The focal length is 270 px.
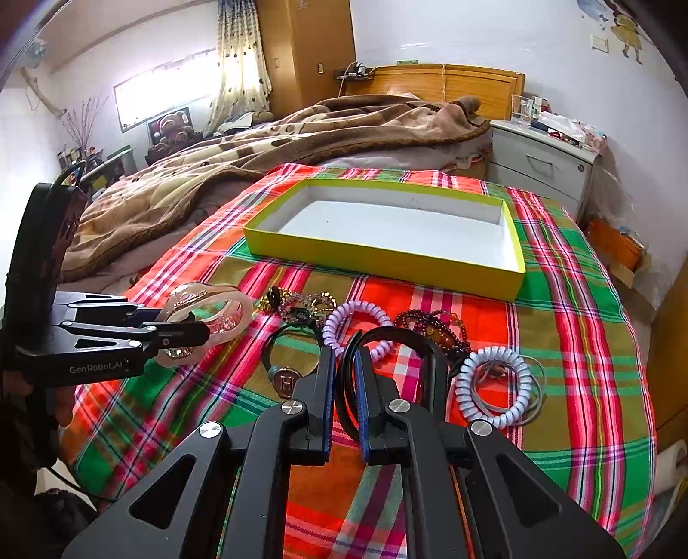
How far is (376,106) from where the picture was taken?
1.18 m

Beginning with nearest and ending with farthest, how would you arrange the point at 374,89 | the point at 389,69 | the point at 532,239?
1. the point at 532,239
2. the point at 389,69
3. the point at 374,89

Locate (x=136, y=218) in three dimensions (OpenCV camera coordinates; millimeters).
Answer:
(-584, -198, 563)

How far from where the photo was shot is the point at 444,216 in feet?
1.01

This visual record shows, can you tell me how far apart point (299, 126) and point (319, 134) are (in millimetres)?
527

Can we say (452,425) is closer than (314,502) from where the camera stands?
Yes

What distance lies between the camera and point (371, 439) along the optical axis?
0.07 meters

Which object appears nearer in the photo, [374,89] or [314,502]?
[314,502]

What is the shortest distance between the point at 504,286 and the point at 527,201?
0.27m

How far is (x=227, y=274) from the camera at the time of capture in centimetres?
25.9

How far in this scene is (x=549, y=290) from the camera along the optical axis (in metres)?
0.20

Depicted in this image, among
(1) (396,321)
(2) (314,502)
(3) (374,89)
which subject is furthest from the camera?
(3) (374,89)

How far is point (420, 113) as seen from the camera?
947 millimetres

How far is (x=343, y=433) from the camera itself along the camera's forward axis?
13.7 cm

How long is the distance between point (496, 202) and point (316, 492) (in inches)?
13.44

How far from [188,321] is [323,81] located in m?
2.21

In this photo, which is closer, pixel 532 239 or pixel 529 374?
pixel 529 374

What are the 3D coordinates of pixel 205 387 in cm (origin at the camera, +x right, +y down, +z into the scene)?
(-10.1, 7.3, 16.7)

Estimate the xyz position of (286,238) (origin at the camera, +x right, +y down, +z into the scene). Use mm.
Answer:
(-53, -48, 246)

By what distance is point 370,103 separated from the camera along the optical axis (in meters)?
1.23

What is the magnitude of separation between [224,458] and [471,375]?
5.72 inches

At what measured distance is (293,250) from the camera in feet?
0.84
